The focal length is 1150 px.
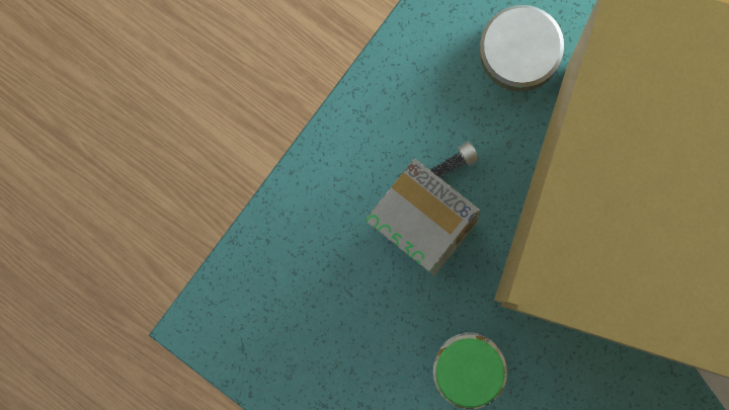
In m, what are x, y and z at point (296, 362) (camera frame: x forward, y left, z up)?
(1.196, 0.071, -0.164)

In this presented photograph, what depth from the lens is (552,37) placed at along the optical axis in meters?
1.166

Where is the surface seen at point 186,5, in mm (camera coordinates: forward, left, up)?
(2083, 320, 360)

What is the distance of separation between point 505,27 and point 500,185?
162mm

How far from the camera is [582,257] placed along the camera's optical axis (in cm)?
83.1

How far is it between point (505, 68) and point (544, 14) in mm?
67

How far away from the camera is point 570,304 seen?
0.829 meters

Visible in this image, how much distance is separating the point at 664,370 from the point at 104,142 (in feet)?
4.023

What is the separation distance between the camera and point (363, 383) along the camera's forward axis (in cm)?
118.9

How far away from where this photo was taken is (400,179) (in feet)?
3.325

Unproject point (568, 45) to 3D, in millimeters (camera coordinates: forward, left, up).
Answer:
(1199, -213, 167)

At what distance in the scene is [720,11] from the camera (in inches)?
32.95

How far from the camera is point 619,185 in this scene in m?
0.833

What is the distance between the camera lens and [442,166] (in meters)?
1.180

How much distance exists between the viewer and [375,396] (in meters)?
1.187
